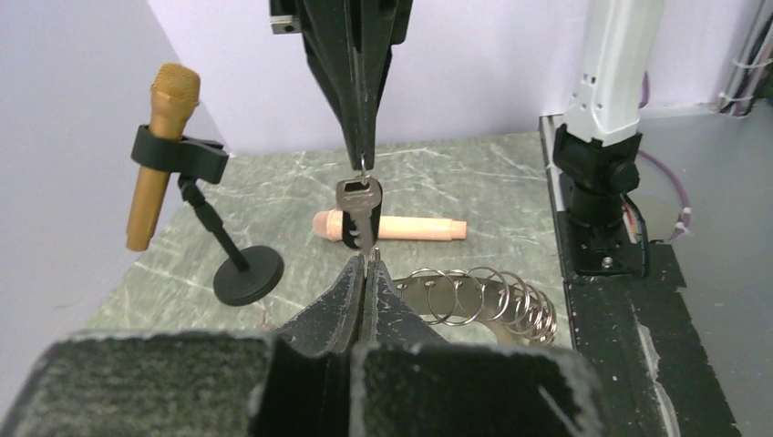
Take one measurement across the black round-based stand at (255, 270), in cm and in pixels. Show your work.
Physical span ~ 10.9 cm
Edges: (216, 297), (279, 255)
Span in the image = sqrt((279 - 216)**2 + (297 - 255)**2) = 76 px
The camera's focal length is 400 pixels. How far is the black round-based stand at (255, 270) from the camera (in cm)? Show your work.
Depth = focal length * physical span / span in the image = 400 * 10.9 / 76 = 57.4 cm
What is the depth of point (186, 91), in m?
0.425
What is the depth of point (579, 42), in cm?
65.4
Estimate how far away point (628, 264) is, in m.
0.469
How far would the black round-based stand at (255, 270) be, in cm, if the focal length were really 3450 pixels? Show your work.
Depth = focal length * physical span / span in the image = 3450 * 10.9 / 76 = 494.8 cm
